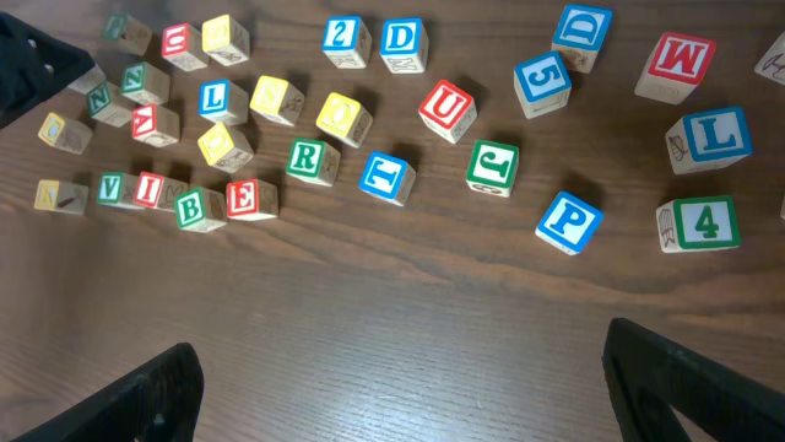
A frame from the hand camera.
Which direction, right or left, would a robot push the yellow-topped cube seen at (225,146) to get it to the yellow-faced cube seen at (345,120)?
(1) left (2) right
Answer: 2
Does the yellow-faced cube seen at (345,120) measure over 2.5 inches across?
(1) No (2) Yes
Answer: 1
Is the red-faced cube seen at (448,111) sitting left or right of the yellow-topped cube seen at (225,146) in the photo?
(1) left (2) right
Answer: 2
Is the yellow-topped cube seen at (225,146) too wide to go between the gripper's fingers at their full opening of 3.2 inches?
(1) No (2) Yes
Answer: 1
